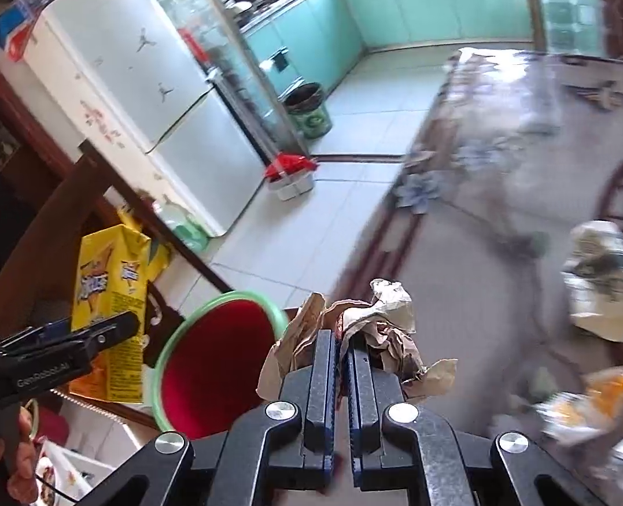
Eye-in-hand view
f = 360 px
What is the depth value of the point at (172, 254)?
~192 cm

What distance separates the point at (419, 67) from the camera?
~209 cm

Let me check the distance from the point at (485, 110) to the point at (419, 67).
~200 cm

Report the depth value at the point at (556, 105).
~39 cm

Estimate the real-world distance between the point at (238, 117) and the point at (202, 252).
~73 cm

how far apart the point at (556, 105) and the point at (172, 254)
~192 cm

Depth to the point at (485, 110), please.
~44 cm

